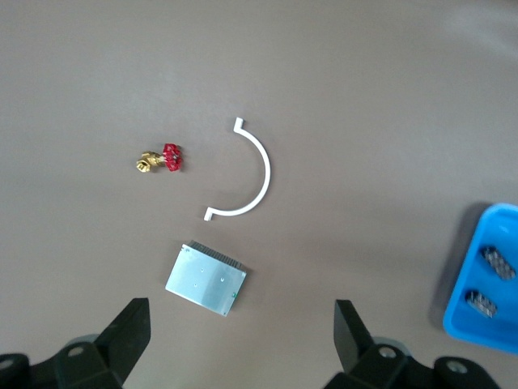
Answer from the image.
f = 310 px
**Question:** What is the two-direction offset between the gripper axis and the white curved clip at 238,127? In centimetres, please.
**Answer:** left by 3.2 centimetres, up by 15.3 centimetres

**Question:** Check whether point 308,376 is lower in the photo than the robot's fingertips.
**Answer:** yes

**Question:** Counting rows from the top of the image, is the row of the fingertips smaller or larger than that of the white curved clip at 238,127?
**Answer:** larger

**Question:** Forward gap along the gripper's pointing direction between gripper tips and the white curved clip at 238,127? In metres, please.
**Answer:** ~0.413 metres

